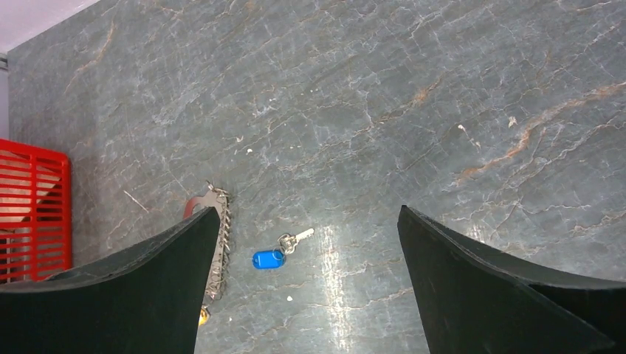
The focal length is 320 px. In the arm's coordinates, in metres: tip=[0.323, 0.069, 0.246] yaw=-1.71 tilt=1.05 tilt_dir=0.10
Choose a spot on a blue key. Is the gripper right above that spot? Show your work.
Blue key: pixel (268, 259)
Going straight down, the gripper lands at: (390, 214)
Offset right in the image ≈ -0.157 m
Offset up in the image ≈ -0.057 m
Image right, in the arm's axes = (cos(yaw), sin(yaw)) = (cos(-1.71), sin(-1.71)) = (-0.139, -0.990)
Image up, in the arm's axes = (-sin(yaw), cos(yaw)) = (0.990, -0.139)
Move = offset right × image right + offset up × image up = -0.157 × (-0.139, -0.990) + (-0.057) × (0.990, -0.139) = (-0.035, 0.163) m
New position = tip + move = (0.323, 0.069) + (-0.035, 0.163) = (0.288, 0.232) m
Distance to move = √((-0.035)² + 0.163²) = 0.167 m
Lined up (within 0.02 m)? 0.167 ≥ 0.02, so no
